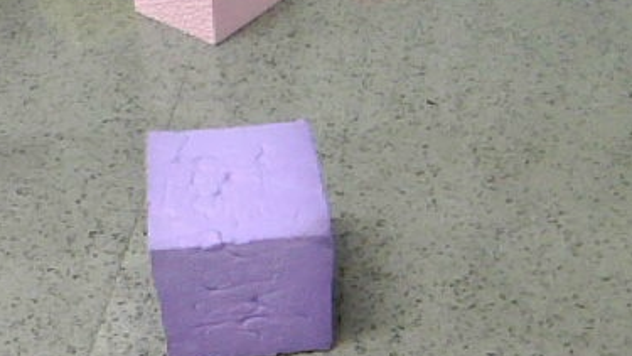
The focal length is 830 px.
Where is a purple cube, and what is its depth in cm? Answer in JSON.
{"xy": [238, 215], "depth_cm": 26.3}
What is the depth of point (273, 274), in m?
0.266
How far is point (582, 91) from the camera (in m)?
0.396
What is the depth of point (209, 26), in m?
0.434
